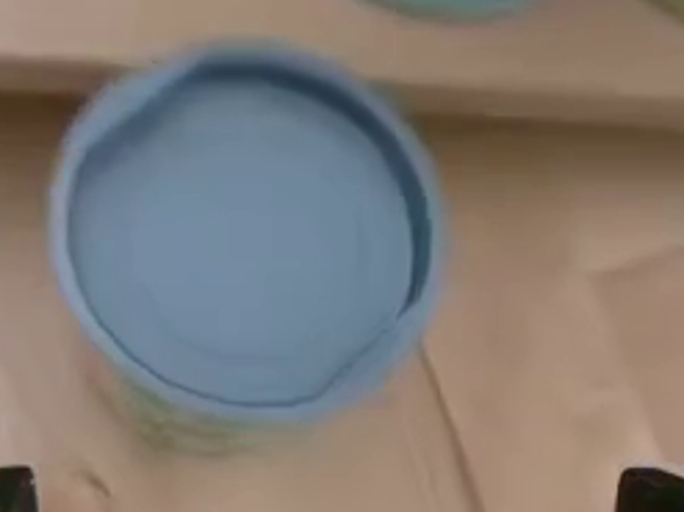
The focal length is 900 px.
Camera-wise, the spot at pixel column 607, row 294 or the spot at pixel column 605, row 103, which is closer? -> The spot at pixel column 605, row 103
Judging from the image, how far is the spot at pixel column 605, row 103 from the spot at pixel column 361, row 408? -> 8.1 centimetres
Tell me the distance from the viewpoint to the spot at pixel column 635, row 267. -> 22.8 centimetres
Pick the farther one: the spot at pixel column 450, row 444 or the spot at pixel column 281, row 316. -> The spot at pixel column 450, row 444
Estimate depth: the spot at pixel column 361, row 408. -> 19.9 centimetres
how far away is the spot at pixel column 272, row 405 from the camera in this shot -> 13.5 centimetres
